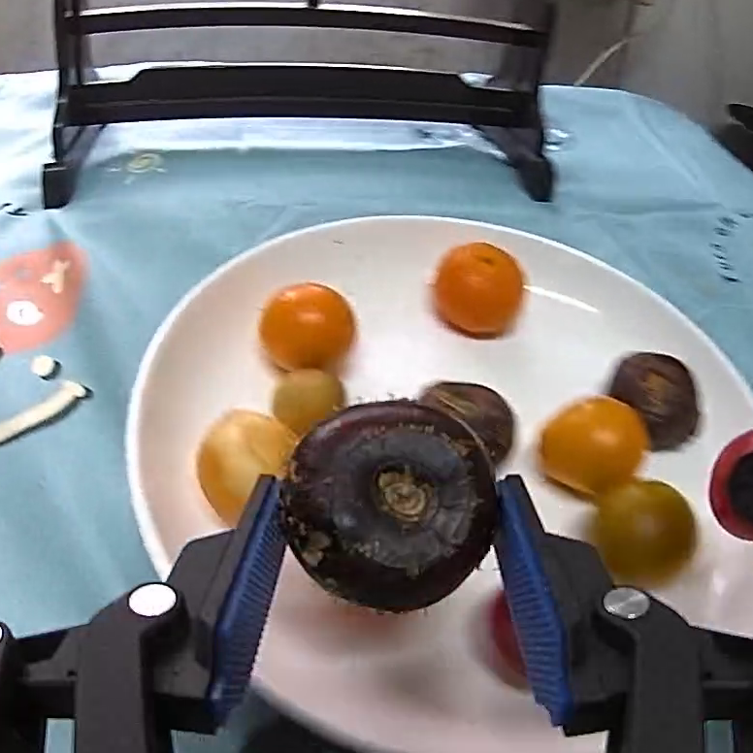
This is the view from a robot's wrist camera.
Distance from the round orange tomato at pixel (475, 287) to the white plate at pixel (400, 690)? A rough figure will do.
Answer:
About 176 mm apart.
How much distance separates the camera from the round orange tomato at pixel (475, 287)? A rough figure will do.
Answer:
The camera is 271 mm from the round orange tomato at pixel (475, 287).
Is the width of the dark brown fruit at pixel (389, 510) above 60 mm? (Y/N)
Answer:
N
